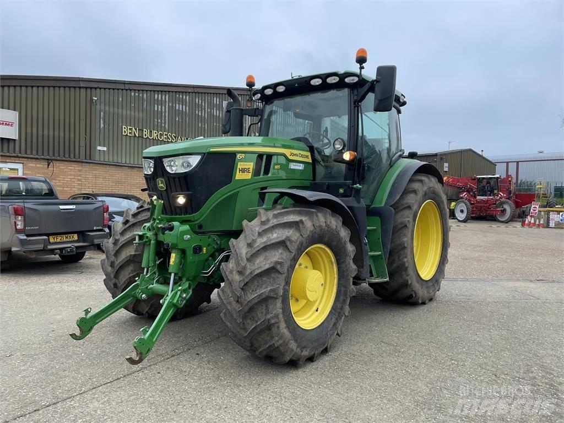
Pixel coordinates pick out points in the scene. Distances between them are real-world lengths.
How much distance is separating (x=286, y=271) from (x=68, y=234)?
19.0 ft

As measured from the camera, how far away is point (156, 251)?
3475 millimetres

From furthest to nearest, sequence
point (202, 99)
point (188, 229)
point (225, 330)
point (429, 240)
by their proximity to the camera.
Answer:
point (202, 99), point (429, 240), point (225, 330), point (188, 229)

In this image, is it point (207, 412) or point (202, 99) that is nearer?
point (207, 412)

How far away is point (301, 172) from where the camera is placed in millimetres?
4121

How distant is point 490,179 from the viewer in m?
21.8

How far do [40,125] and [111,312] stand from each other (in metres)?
12.4

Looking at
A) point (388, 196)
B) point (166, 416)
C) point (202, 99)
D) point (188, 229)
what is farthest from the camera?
point (202, 99)

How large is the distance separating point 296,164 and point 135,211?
1.70m

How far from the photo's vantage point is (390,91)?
3727 millimetres

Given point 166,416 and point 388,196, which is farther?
point 388,196

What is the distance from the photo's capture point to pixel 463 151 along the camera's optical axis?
93.5ft

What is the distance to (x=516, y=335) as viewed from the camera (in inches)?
159

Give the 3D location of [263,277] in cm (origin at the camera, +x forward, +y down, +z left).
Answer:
(293, 47, 13)

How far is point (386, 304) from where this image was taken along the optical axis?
200 inches

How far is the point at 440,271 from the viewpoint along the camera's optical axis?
5445 mm

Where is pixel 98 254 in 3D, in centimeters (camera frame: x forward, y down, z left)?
(967, 100, 425)

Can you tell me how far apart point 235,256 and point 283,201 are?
0.95 metres

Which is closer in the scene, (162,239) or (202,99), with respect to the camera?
(162,239)

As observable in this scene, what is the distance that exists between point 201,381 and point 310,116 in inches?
112

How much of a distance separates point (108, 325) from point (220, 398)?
192cm

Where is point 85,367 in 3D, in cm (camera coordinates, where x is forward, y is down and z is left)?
(310, 116, 146)

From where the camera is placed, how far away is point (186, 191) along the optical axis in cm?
346
